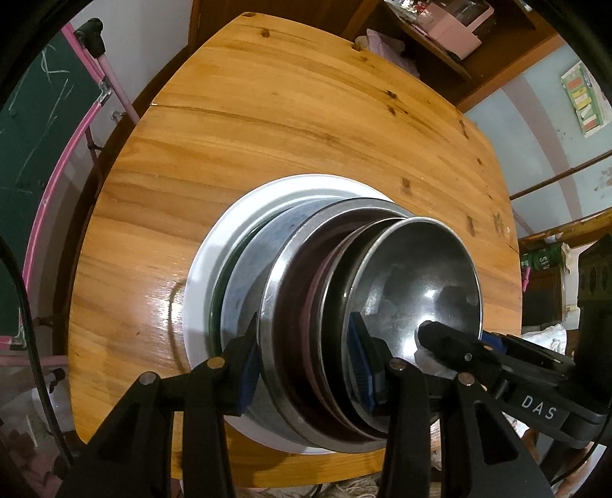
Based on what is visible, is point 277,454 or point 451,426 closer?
point 451,426

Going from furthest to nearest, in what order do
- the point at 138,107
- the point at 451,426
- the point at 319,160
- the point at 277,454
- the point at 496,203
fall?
the point at 138,107
the point at 496,203
the point at 319,160
the point at 277,454
the point at 451,426

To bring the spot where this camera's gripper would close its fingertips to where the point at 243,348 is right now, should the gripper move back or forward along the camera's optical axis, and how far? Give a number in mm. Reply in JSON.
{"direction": "back", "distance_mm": 40}

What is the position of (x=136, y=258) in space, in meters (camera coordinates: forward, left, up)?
(0.143, 0.124, 0.001)

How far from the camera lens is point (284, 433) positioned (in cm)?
12.8

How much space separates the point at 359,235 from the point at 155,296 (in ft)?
0.466

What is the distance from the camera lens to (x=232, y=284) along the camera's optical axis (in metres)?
0.129

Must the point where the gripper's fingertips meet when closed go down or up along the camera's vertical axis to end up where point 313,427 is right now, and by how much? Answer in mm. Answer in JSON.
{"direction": "down", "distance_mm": 49}

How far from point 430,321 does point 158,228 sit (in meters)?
0.207

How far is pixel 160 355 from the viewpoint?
136 millimetres

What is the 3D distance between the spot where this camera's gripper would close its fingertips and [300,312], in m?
0.025

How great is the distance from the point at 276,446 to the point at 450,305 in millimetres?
159

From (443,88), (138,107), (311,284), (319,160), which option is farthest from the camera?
(138,107)

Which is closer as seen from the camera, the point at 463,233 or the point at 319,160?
the point at 319,160

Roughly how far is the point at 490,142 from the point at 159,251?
2.445ft

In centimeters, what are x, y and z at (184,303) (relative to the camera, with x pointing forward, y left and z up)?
(13.3, 7.5, -2.7)

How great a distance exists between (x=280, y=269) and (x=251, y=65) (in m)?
0.271

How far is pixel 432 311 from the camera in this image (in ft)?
0.467

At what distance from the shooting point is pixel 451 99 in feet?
1.928

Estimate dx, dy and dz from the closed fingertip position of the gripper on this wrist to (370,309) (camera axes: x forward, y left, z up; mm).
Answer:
(13, -42, 4)

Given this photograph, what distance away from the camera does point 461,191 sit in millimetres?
292

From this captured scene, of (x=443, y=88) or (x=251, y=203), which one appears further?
(x=443, y=88)

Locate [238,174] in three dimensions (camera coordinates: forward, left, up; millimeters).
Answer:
(181, 55, 71)

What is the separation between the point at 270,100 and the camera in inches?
8.18

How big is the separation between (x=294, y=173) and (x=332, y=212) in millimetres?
93

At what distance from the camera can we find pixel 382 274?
0.143 meters

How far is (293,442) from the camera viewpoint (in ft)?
0.445
